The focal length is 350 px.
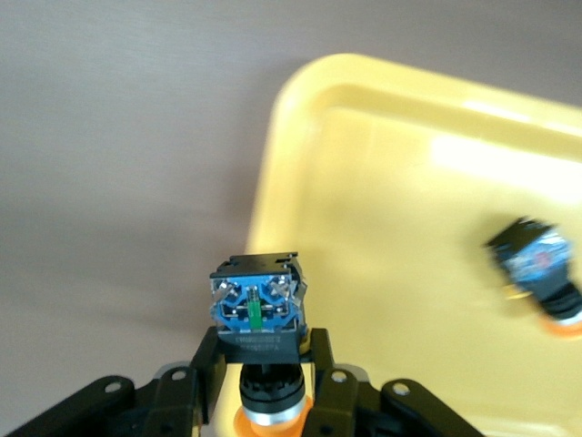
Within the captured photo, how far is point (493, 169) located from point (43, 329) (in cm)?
31.1

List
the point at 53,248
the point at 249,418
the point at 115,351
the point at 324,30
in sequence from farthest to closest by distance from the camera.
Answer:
the point at 115,351, the point at 53,248, the point at 324,30, the point at 249,418

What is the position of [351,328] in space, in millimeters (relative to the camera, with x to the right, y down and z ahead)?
(41, 76, 245)

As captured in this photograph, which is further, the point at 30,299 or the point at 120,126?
the point at 30,299

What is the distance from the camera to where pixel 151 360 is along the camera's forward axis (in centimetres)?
24.2

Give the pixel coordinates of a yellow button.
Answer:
(245, 424)

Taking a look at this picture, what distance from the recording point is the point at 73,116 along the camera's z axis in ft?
0.65

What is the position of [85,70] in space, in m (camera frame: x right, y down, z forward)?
(-0.116, -0.083, 0.193)

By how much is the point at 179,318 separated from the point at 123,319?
0.122ft

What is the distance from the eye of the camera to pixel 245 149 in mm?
210

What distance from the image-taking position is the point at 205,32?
0.632 feet

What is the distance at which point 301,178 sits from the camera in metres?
0.21

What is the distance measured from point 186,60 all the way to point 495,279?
0.24m

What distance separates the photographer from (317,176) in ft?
0.71

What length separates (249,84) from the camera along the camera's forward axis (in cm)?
20.1

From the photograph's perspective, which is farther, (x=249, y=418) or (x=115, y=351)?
(x=115, y=351)

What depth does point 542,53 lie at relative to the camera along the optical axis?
0.21 metres

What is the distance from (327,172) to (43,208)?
0.17 meters
